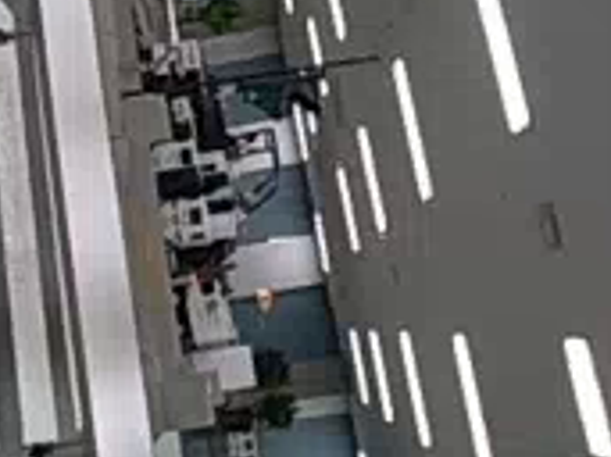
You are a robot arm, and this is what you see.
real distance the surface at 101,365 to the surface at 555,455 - 14.3 feet
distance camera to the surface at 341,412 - 36.6 feet
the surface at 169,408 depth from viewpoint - 22.2 feet
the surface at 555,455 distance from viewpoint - 16.9 feet
